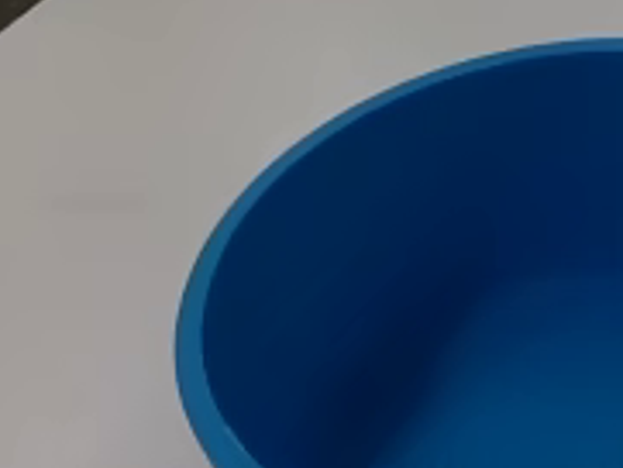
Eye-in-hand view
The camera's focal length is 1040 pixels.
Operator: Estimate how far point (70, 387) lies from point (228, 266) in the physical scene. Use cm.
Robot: 16.5 centimeters
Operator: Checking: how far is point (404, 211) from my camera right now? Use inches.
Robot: 12.3 inches
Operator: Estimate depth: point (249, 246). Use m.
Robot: 0.277 meters
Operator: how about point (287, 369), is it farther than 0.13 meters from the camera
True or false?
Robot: true
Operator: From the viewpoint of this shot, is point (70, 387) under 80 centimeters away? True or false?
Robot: true
